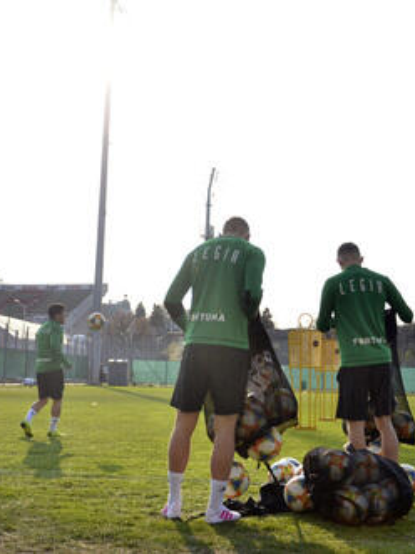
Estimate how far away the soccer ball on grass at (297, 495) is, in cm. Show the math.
Opposite edges: (298, 474), (298, 512)
Actual span ≈ 26.5 cm
Span in pixels = 512 - 474 = 38 px
Focal length ≈ 680 px
Distance from the camera = focal length * actual span / span in pixels = 680 * 26.5 / 38 = 474.2 cm
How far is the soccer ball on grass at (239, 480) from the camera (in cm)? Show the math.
Opposite edges: (240, 462), (232, 499)
Actual span ≈ 28.2 cm
Span in pixels = sqrt((240 - 232)^2 + (499 - 462)^2) = 38 px
Distance from the camera = focal length * actual span / span in pixels = 680 * 28.2 / 38 = 504.6 cm
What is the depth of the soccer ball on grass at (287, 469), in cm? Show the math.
Opposite edges: (269, 468), (301, 468)
Actual span ≈ 26.1 cm
Span in pixels = 301 - 269 = 32 px
Distance from the camera = focal length * actual span / span in pixels = 680 * 26.1 / 32 = 554.6 cm
